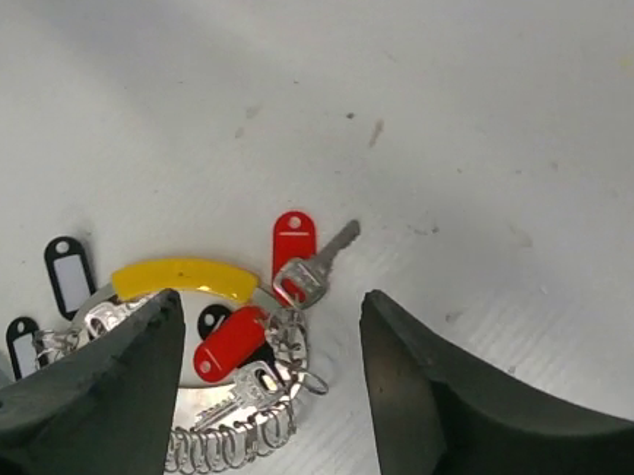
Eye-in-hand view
Q1. how long is the red tag at pixel x=238, y=338 actually, not in the image
Roughly is fine.
A1. 2 inches

Q2. From the camera, how far is the red tag at pixel x=238, y=338? Roughly is fine.
A2. 12 inches

Q3. Tell me the distance between the silver key at pixel x=310, y=274 and the red tag at pixel x=238, y=338. Roughly is fine.
A3. 2 inches

Q4. Find the distance between the silver key at pixel x=310, y=274 and the camera. Roughly is fine.
A4. 11 inches

Q5. In this image, is the red tag at pixel x=238, y=338 narrower than 1.6 inches? Reply YES or NO.
A5. YES

